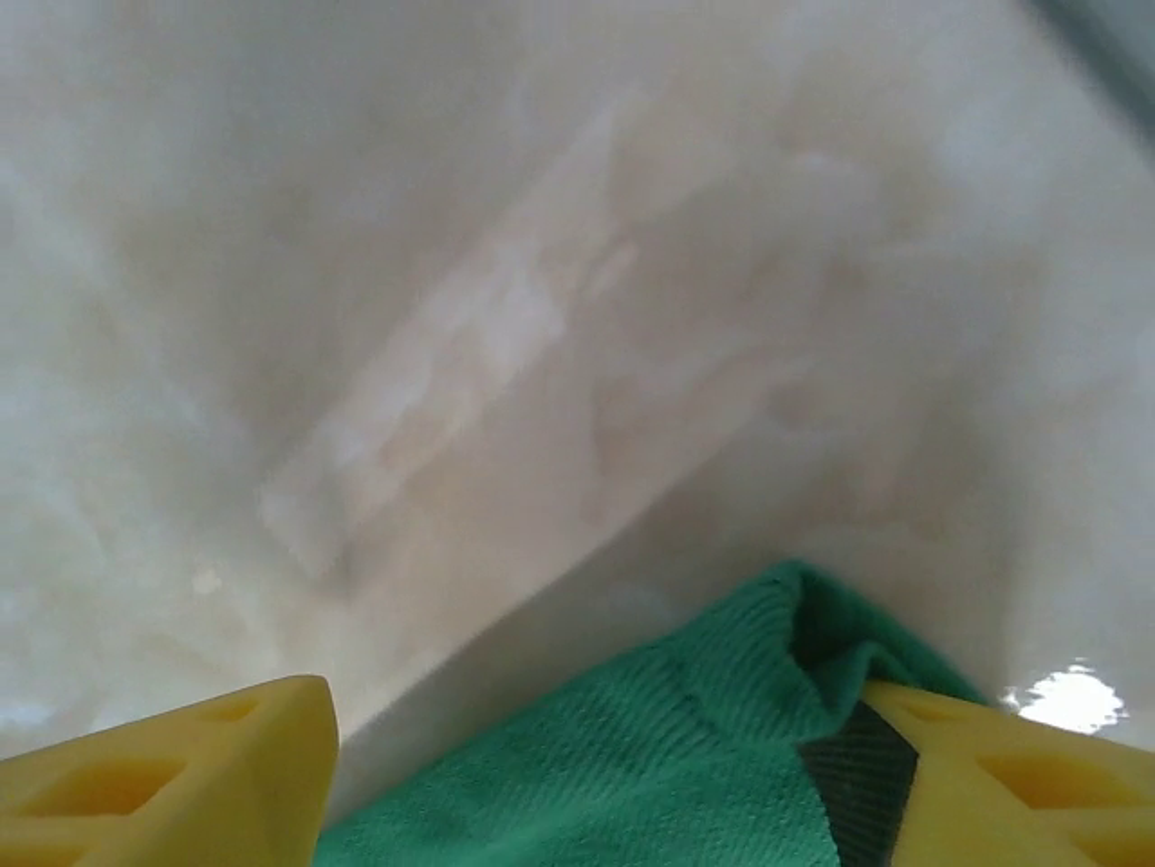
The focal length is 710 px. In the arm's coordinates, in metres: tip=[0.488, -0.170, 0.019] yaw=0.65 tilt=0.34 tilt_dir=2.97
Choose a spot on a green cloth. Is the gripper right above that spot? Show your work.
Green cloth: at (659, 759)
Spot straight below the gripper: (587, 696)
Gap right in the picture ~ 0.010 m
Gap up in the picture ~ -0.006 m
Picture right, in the arm's axes = (cos(yaw), sin(yaw)) = (cos(0.65), sin(0.65)) = (0.796, 0.605)
Picture up, in the arm's axes = (-sin(yaw), cos(yaw)) = (-0.605, 0.796)
Move = gap right * picture right + gap up * picture up = 0.010 * (0.796, 0.605) + (-0.006) * (-0.605, 0.796) = (0.012, 0.001) m
Goal = tip + move = (0.488, -0.170) + (0.012, 0.001) = (0.500, -0.169) m
Distance to move = sqrt(0.012**2 + 0.001**2) = 0.012 m
Lined up (within 0.02 m)? 0.012 < 0.02, so yes
